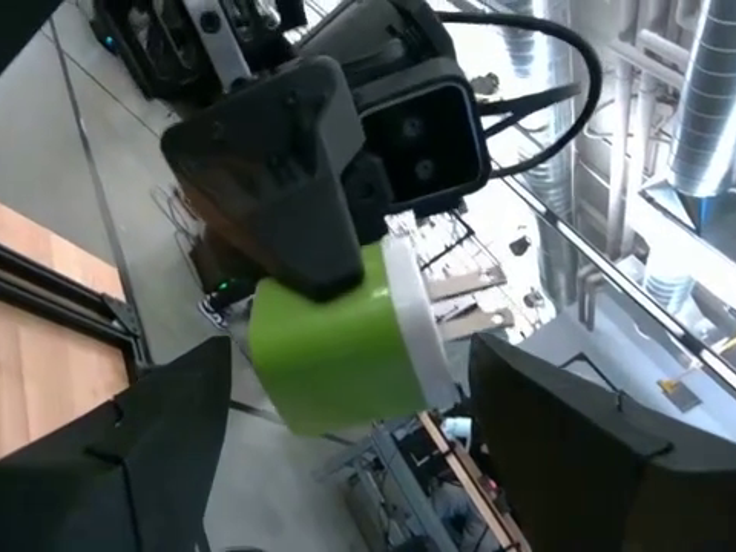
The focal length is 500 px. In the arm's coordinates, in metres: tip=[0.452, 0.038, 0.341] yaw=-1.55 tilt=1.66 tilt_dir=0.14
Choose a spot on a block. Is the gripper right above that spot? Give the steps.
Block: pixel (335, 347)
Spot straight below the gripper: (317, 387)
Gap right in the picture ≈ -0.007 m (measured parallel to the ground, though from here the point appears right of the landing spot)
Gap up in the picture ≈ -0.008 m (measured parallel to the ground, though from here the point appears above the landing spot)
Picture right, in the arm's axes = (cos(yaw), sin(yaw)) = (cos(-1.55), sin(-1.55)) = (0.021, -1.000)
Picture up, in the arm's axes = (-sin(yaw), cos(yaw)) = (1.000, 0.021)
Move = gap right × picture right + gap up × picture up = -0.007 × (0.021, -1.000) + (-0.008) × (1.000, 0.021) = (-0.008, 0.007) m
New position = tip + move = (0.452, 0.038) + (-0.008, 0.007) = (0.444, 0.045) m
Length of the move = √((-0.008)² + 0.007²) = 0.011 m
Lined up (within 0.02 m)? 0.011 < 0.02, so yes
